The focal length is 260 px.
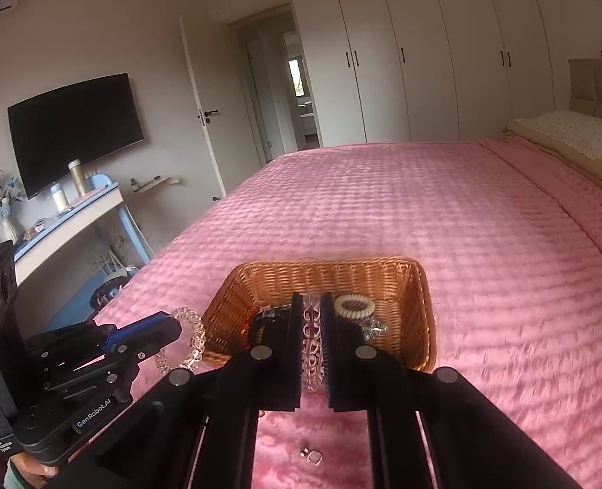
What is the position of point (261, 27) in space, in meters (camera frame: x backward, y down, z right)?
(-2.481, -2.757, -0.539)

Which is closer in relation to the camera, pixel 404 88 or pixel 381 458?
pixel 381 458

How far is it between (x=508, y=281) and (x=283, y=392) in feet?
1.41

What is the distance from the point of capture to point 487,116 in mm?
1466

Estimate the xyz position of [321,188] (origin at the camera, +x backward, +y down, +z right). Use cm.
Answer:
(-81.1, -17.5, 6.4)

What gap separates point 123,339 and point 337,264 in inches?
11.84

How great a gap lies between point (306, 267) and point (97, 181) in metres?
1.26

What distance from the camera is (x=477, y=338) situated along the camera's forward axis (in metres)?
0.27

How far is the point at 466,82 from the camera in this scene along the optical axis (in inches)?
54.75

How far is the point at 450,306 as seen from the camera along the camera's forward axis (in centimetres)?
32.8

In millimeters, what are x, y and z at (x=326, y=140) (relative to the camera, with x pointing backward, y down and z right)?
(-2011, -838, 202)

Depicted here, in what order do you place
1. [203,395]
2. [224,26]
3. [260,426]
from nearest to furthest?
[203,395] → [260,426] → [224,26]

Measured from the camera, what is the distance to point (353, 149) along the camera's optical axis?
1223mm

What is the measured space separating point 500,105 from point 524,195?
1.54 m

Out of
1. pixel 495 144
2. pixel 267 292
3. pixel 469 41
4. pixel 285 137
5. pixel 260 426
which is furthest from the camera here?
pixel 285 137

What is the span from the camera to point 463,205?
55.6 cm

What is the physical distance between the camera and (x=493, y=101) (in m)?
1.38

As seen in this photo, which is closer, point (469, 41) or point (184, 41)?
point (469, 41)

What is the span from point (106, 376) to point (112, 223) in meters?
1.74

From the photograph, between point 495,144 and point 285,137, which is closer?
point 495,144

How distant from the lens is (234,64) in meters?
2.33

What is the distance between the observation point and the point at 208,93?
2024mm

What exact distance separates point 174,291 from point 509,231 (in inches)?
28.19
